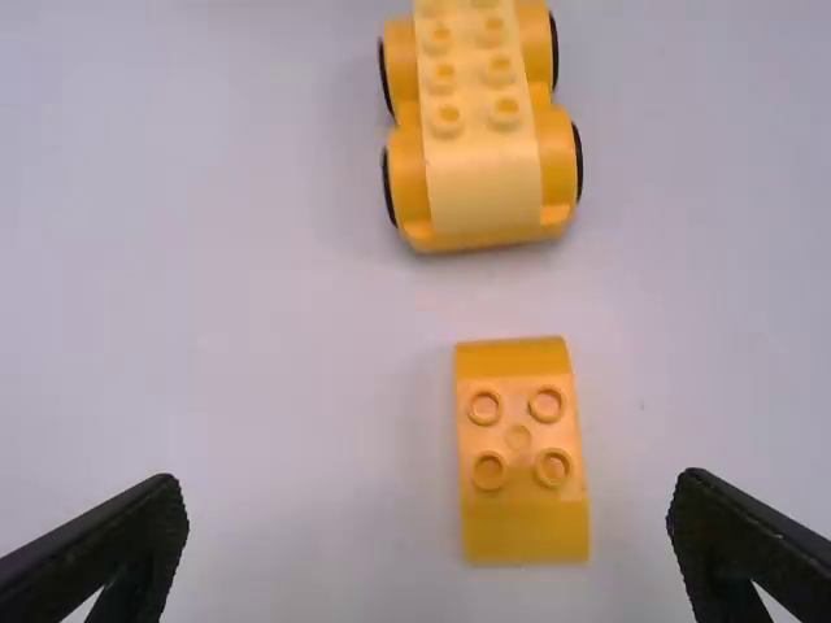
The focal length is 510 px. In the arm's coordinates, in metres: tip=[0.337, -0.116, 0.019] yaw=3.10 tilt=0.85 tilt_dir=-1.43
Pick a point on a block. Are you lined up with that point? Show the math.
Block: at (522, 513)
Spot straight below the gripper: (457, 504)
Error right in the image ≈ 0.016 m
Error up in the image ≈ -0.002 m
Image right, in the arm's axes = (cos(yaw), sin(yaw)) = (cos(3.10), sin(3.10)) = (-0.999, 0.042)
Image up, in the arm's axes = (-sin(yaw), cos(yaw)) = (-0.042, -0.999)
Move = error right × image right + error up × image up = 0.016 × (-0.999, 0.042) + (-0.002) × (-0.042, -0.999) = (-0.016, 0.003) m
Target = tip + move = (0.337, -0.116) + (-0.016, 0.003) = (0.321, -0.113) m
Distance to move = √((-0.016)² + 0.003²) = 0.016 m
Lined up (within 0.02 m)? 0.016 < 0.02, so yes
